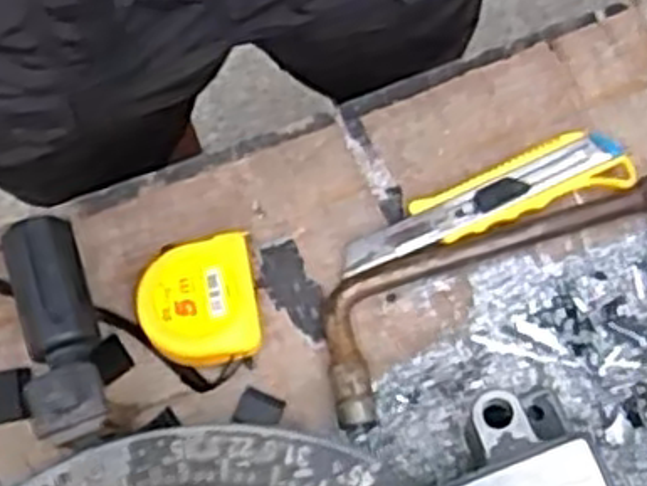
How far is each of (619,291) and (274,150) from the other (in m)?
0.227

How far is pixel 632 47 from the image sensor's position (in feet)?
2.115

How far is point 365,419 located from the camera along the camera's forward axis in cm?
57.0

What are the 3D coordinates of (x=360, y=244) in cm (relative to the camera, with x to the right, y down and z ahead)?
(2.3, 0.1, 60.3)

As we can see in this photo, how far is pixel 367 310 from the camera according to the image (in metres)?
0.606

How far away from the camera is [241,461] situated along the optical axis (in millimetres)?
531

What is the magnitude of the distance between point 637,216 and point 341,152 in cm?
18.5

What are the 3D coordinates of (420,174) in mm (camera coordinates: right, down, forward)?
(61, -42, 626)

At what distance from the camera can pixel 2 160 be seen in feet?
2.648

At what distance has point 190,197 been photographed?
2.110ft

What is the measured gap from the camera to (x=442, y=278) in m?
0.609

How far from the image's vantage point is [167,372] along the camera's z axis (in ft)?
1.976

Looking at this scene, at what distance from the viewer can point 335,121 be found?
649 millimetres

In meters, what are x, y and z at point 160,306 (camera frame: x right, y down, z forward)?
(-0.088, 0.035, 0.582)

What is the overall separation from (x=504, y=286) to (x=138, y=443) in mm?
226
